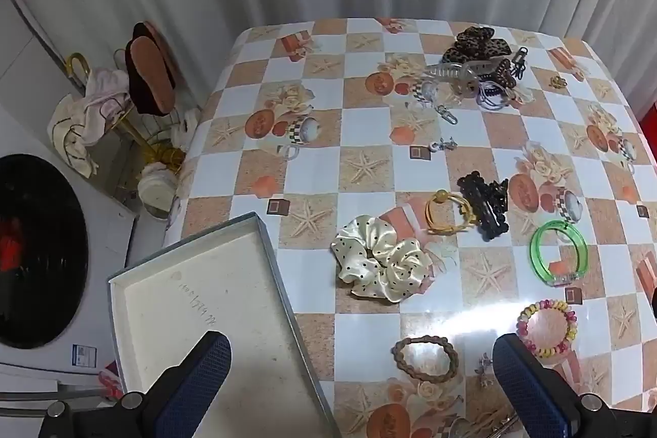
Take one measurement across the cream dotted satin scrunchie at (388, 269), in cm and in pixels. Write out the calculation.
Real size ≈ 7.1 cm
Opposite edges: (358, 296), (395, 232)
Size in the image = √((395 - 358)² + (296 - 232)²) = 74 px
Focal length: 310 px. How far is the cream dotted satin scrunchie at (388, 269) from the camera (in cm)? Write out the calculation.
Depth = focal length · real size / size in the image = 310 · 7.1 / 74 = 29.7 cm
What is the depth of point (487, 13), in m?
0.560
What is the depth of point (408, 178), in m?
0.352
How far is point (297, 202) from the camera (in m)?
0.346
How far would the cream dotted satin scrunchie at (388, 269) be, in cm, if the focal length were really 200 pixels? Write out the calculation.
Depth = focal length · real size / size in the image = 200 · 7.1 / 74 = 19.2 cm
